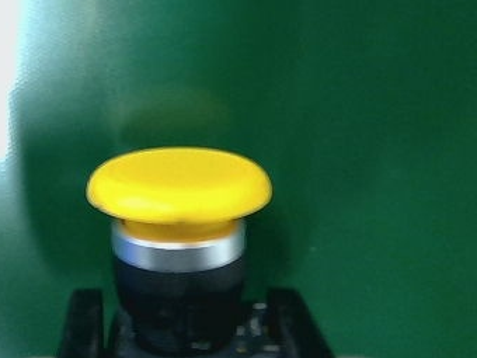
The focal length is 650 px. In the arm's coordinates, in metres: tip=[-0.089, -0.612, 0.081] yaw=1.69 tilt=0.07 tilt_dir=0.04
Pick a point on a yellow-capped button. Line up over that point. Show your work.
Yellow-capped button: at (170, 194)
Spot straight below the gripper: (194, 325)
Offset right in the picture ≈ -0.007 m
Offset up in the picture ≈ 0.038 m
Picture right, in the arm's axes = (cos(yaw), sin(yaw)) = (cos(1.69), sin(1.69)) = (-0.119, 0.993)
Picture up, in the arm's axes = (-sin(yaw), cos(yaw)) = (-0.993, -0.119)
Move = offset right · picture right + offset up · picture up = -0.007 · (-0.119, 0.993) + 0.038 · (-0.993, -0.119) = (-0.037, -0.011) m
Target = tip + move = (-0.089, -0.612) + (-0.037, -0.011) = (-0.126, -0.623) m
Length of the move = √((-0.037)² + (-0.011)²) = 0.039 m
Lined up before moving (within 0.02 m)? 0.039 ≥ 0.02, so no
